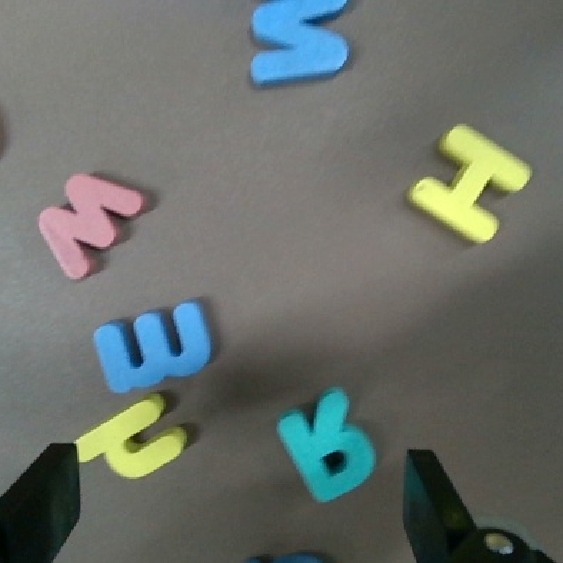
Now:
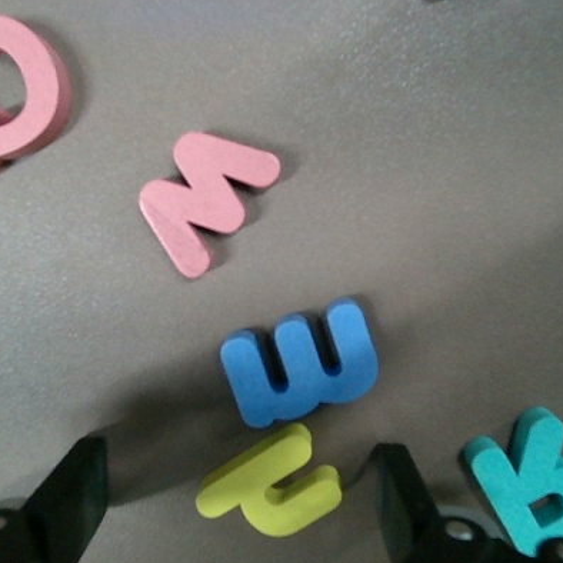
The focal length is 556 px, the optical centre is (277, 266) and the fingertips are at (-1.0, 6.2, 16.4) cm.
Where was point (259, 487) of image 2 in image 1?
[119, 439]
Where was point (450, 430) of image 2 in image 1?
[267, 402]
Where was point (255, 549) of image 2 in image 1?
[116, 487]
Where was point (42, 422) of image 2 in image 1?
out of view
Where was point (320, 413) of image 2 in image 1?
[168, 383]
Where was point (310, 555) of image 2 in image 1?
[160, 495]
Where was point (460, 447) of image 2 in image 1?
[274, 415]
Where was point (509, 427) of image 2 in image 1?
[312, 402]
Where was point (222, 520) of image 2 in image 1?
[91, 464]
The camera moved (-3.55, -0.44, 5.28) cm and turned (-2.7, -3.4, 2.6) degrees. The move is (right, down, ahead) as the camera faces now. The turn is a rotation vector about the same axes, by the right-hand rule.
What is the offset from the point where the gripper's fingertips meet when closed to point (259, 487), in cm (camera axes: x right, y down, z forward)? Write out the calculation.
Same point in image 1: (119, 439)
Lens distortion: small
Without the rotation = (119, 439) rotated by (2.7, 3.4, -2.6) degrees = (163, 414)
Parallax in x = 163 − 259 = -96 px
Pixels from centre = 163 − 277 = -114 px
Depth = (focal length × move right − pixels from centre × move ahead) / parallax = (556 × (-3.55) − (-114) × 5.28) / (-96) = (-1973.8 − (-601.92)) / (-96) = -1371.88 / (-96) = 14.3 cm
Right of the camera = (x − centre x) × depth / focal length = (259 − 277) × 14.3 / 556 = -0.5 cm
Down from the camera = (y − centre y) × depth / focal length = (487 − 266) × 14.3 / 556 = 5.7 cm
From the fingertips = (right, down, depth) − fingertips = (-0.5, 5.7, 14.3) − (-1.0, 6.2, 16.4) = (0.5, -0.5, -2.1) cm
Is that point where the fingertips would close? yes
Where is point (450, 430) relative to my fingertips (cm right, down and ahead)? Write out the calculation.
Same point in image 1: (267, 402)
Lens distortion: small
Without the rotation = (267, 402) rotated by (2.7, 3.4, -2.6) degrees = (305, 374)
Parallax in x = 305 − 450 = -145 px
Pixels from centre = 305 − 277 = 28 px
Depth = (focal length × move right − pixels from centre × move ahead) / parallax = (556 × (-3.55) − 28 × 5.28) / (-145) = (-1973.8 − 147.84) / (-145) = -2121.64 / (-145) = 14.6 cm
Right of the camera = (x − centre x) × depth / focal length = (450 − 277) × 14.6 / 556 = 4.5 cm
Down from the camera = (y − centre y) × depth / focal length = (430 − 266) × 14.6 / 556 = 4.3 cm
From the fingertips = (right, down, depth) − fingertips = (4.5, 4.3, 14.6) − (-1.0, 6.2, 16.4) = (5.5, -1.9, -1.8) cm
Is that point where the fingertips would close? no
